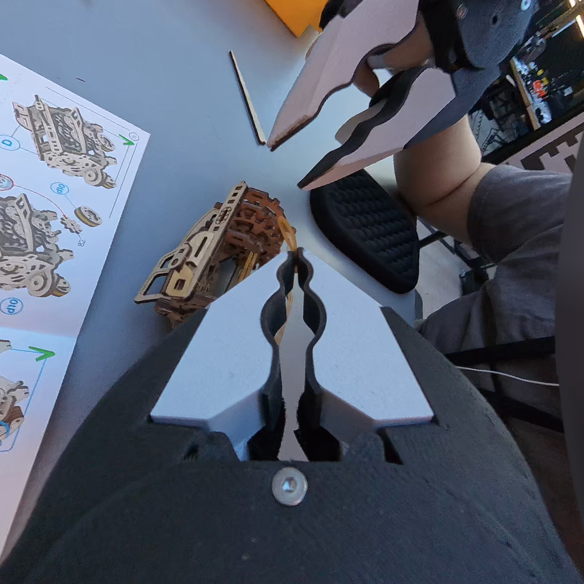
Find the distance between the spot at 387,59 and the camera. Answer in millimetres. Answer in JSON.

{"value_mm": 178}

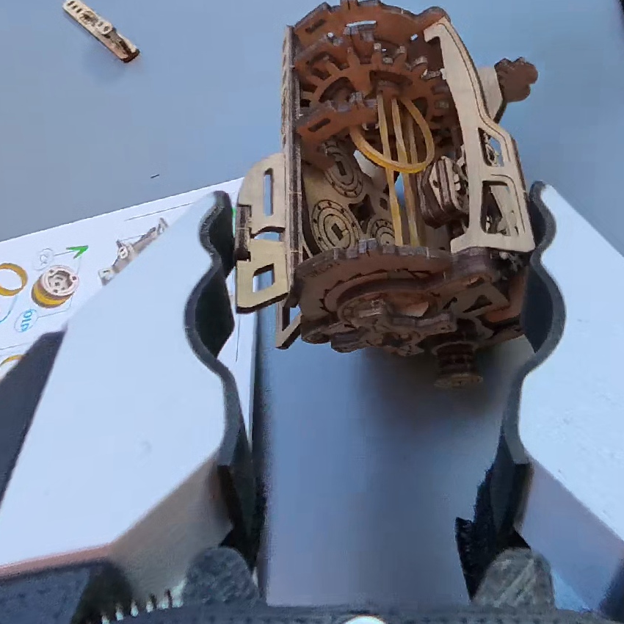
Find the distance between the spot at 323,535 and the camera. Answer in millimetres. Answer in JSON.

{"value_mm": 173}

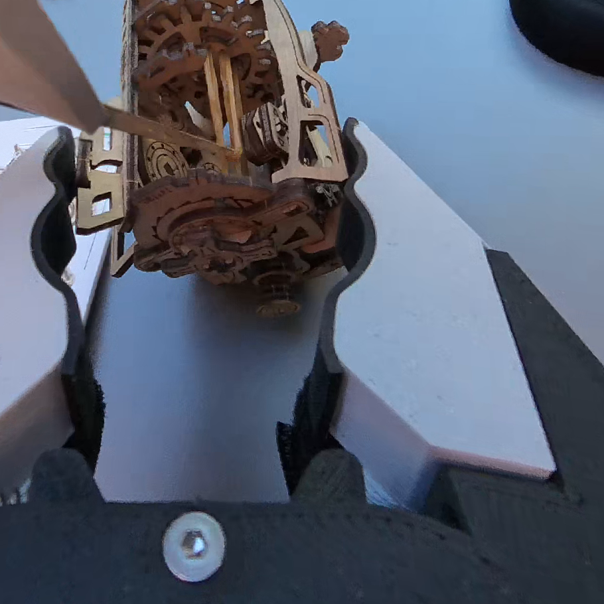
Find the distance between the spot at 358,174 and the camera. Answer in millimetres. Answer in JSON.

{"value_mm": 111}

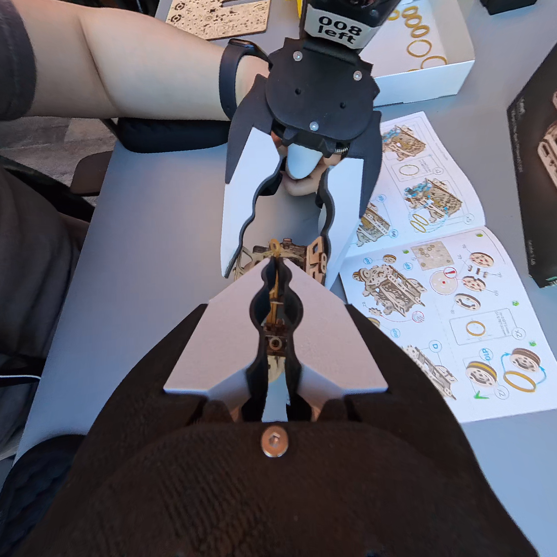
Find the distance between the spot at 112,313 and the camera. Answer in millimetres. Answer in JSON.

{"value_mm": 257}

